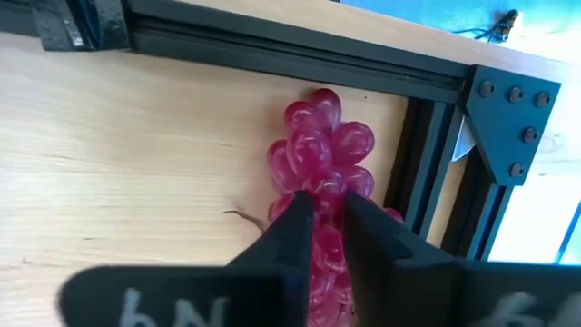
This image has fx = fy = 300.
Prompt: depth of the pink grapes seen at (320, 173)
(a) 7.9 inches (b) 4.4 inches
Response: (b)

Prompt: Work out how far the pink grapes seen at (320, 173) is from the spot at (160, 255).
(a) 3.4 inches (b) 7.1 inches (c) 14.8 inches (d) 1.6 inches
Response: (a)

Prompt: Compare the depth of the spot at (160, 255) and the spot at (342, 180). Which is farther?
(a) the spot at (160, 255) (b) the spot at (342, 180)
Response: (a)

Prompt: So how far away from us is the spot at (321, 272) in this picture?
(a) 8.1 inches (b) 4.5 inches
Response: (b)

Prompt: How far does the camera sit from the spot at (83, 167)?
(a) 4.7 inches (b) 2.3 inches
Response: (a)

